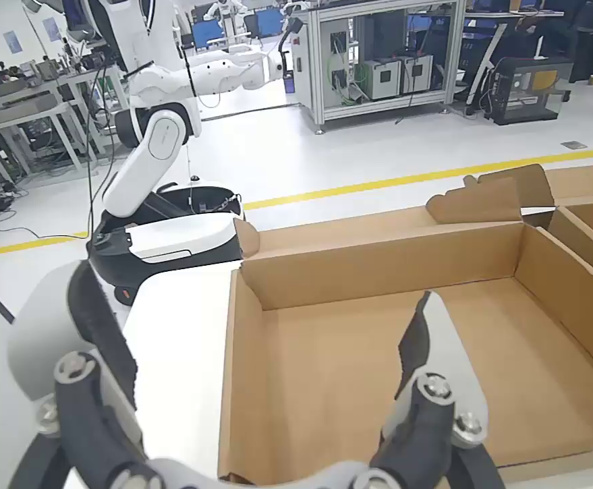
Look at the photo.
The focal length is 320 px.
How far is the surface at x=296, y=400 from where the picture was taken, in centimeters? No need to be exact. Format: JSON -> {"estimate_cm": 28}
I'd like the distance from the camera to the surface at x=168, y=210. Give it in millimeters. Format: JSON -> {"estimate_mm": 1443}
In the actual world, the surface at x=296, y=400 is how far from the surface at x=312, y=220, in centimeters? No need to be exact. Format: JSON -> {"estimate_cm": 159}
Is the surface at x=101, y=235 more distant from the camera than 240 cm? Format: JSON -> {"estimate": false}
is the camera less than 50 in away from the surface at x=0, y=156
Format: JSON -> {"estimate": false}
